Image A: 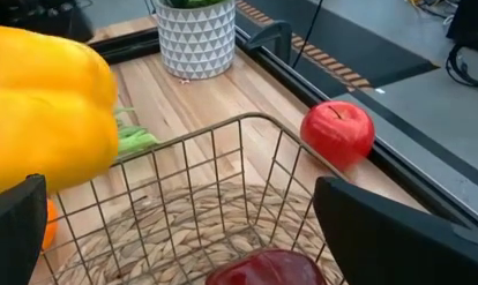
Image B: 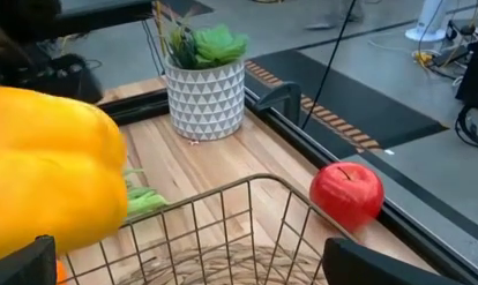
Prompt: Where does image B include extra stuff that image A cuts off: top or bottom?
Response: top

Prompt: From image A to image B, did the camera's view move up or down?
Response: up

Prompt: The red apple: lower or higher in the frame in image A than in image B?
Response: higher

